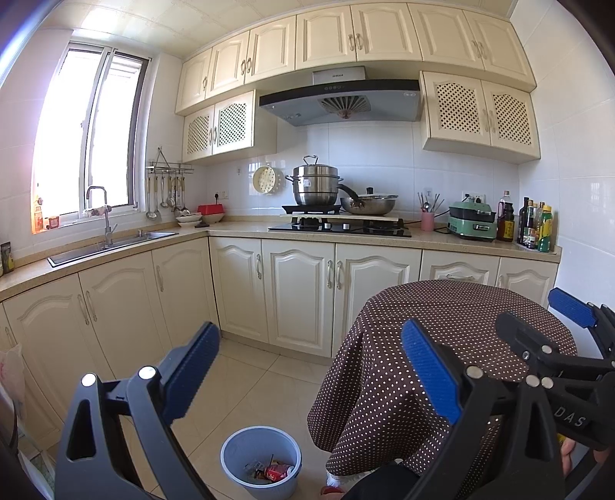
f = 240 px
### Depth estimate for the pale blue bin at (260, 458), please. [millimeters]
Approximately 628 millimeters

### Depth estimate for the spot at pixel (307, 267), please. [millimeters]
Approximately 1187 millimeters

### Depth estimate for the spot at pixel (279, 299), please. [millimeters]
Approximately 1294 millimeters

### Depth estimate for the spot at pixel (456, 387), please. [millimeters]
Approximately 67 millimeters

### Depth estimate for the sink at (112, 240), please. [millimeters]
Approximately 1085 millimeters

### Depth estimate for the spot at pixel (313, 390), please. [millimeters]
Approximately 1101 millimeters

